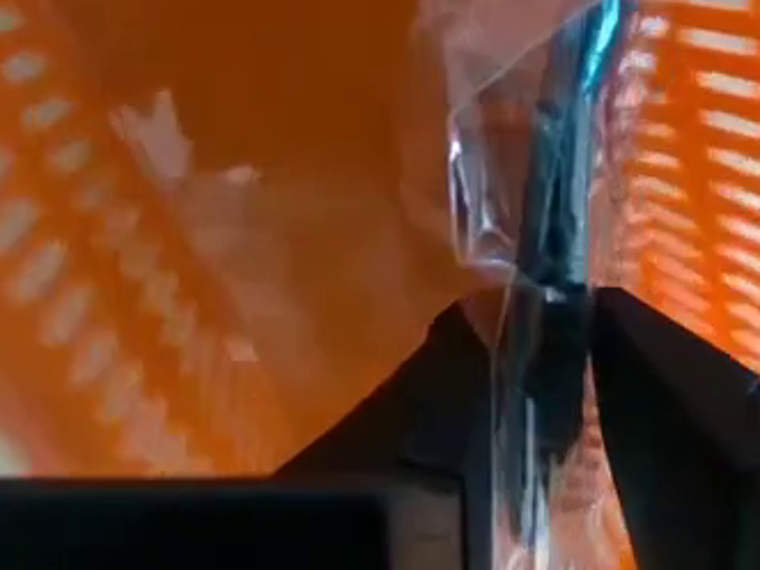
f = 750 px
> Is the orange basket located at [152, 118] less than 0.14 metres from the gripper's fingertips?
Yes.
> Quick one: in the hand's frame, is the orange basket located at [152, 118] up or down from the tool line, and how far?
Up: 0.022 metres.
